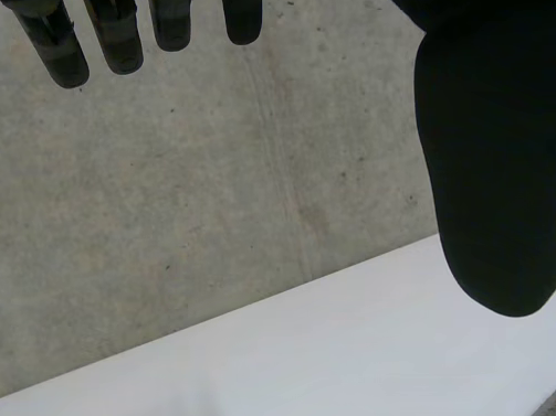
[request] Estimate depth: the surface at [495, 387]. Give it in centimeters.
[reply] 41.9 centimeters
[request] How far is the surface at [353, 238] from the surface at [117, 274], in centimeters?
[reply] 37.7 centimeters
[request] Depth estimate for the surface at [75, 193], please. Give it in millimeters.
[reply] 582 millimeters
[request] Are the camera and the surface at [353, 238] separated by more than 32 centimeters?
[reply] yes
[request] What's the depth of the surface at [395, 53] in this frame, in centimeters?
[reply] 70.8 centimeters
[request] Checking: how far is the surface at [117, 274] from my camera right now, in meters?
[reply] 0.615 meters
